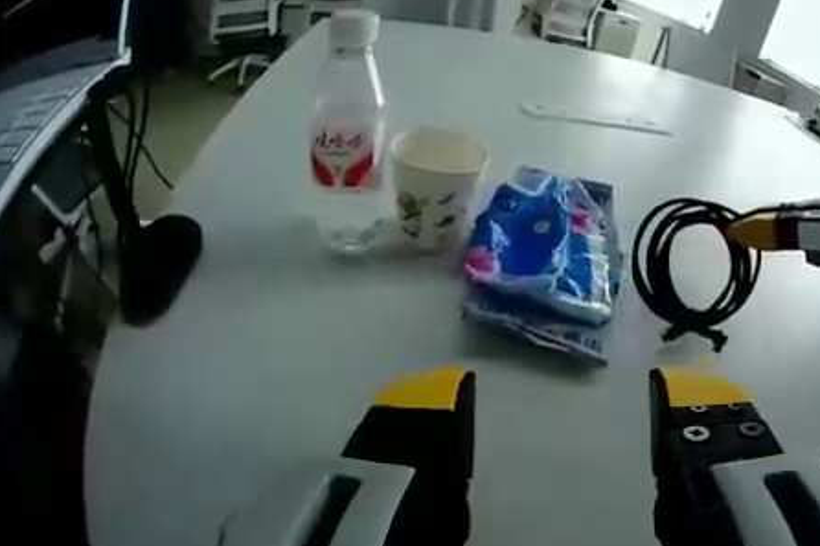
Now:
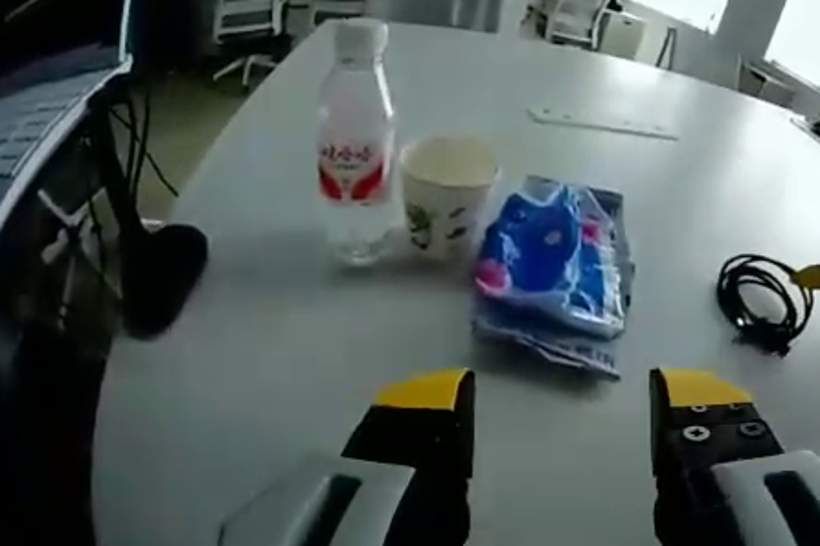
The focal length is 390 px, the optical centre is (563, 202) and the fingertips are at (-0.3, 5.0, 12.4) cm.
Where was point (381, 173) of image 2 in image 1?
[372, 160]
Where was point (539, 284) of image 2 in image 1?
[527, 269]
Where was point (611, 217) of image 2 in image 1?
[600, 207]
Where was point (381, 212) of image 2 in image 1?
[372, 200]
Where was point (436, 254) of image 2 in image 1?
[427, 242]
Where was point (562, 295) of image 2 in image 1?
[549, 279]
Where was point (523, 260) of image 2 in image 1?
[512, 247]
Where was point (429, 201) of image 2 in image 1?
[419, 188]
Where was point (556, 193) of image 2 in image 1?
[545, 183]
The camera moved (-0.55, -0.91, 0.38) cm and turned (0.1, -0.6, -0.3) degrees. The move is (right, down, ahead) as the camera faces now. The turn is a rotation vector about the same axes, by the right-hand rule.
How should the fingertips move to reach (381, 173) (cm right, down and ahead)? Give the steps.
Same point in image 1: (372, 160)
Lens distortion: too large to triangulate
Estimated depth ≈ 23.1 cm
Right of the camera ≈ -11.7 cm
Down from the camera ≈ -1.9 cm
Offset = (right, down, depth) − fingertips = (-11.7, -1.9, 23.1) − (-0.3, 5.0, 12.4) = (-11.4, -6.9, 10.7) cm
If I closed now, would that point be between the fingertips? no
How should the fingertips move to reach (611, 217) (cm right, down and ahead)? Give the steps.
Same point in image 1: (600, 207)
Lens distortion: small
With the camera's turn undone = (600, 207) rotated by (-0.1, 0.6, 0.3) degrees = (604, 208)
Shift in y = 208 − 217 = -9 px, too small to triangulate
Estimated depth ≈ 38.5 cm
Right of the camera = (x − centre x) × depth ÷ focal length = (611 − 563) × 38.5 ÷ 390 = 4.7 cm
Down from the camera = (y − centre y) × depth ÷ focal length = (217 − 202) × 38.5 ÷ 390 = 1.5 cm
Offset = (right, down, depth) − fingertips = (4.7, 1.5, 38.5) − (-0.3, 5.0, 12.4) = (5.0, -3.5, 26.1) cm
If I closed now, would that point be between the fingertips? no
